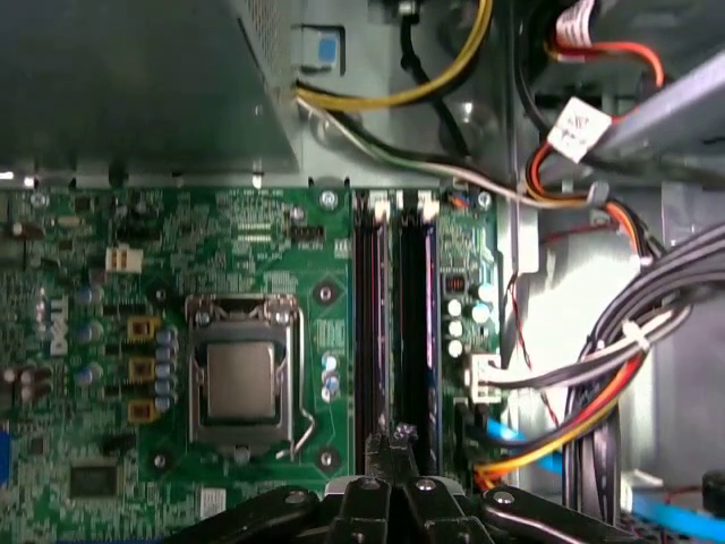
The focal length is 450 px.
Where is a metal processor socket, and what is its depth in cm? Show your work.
Location: (239, 380)
Opposite edges: (243, 295), (247, 449)
Apparent span = √((247 − 243)² + (449 − 295)²) = 154 px
True span ≈ 6.9 cm
Depth = focal length × true span / apparent span = 450 × 6.9 / 154 = 20.2 cm
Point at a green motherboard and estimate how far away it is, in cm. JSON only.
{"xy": [67, 340], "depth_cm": 20.3}
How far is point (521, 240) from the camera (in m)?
0.215
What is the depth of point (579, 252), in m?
0.226
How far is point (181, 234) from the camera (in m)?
0.206
